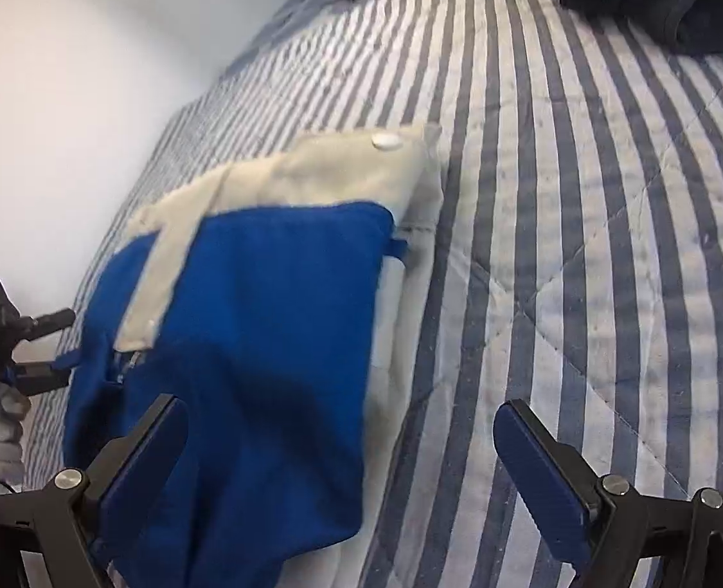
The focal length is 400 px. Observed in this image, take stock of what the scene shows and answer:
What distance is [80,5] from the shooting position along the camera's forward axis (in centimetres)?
48.5

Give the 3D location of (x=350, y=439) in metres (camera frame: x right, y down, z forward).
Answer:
(-0.004, 0.054, 0.141)

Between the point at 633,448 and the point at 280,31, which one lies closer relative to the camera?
the point at 633,448

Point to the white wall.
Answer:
(11, 96)

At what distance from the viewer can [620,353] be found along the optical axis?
130mm

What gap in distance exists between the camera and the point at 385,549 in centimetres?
14.8

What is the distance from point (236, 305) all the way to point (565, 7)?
335 mm

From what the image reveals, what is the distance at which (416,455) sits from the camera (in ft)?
0.531

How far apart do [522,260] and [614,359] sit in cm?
6.4

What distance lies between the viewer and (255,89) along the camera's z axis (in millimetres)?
492

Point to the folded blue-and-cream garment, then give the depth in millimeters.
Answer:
(263, 327), 172 millimeters

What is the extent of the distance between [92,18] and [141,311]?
0.755 m

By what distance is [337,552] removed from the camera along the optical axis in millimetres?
151

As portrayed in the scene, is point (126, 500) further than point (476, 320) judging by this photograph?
No

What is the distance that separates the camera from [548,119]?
0.200m

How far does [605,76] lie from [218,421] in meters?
0.296

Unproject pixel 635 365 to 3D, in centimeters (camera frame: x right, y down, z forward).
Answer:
(10.6, 2.8, 12.5)

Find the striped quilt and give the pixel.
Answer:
(622, 289)

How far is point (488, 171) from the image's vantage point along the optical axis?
8.23 inches

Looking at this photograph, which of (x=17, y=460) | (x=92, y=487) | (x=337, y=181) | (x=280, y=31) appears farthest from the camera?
(x=280, y=31)
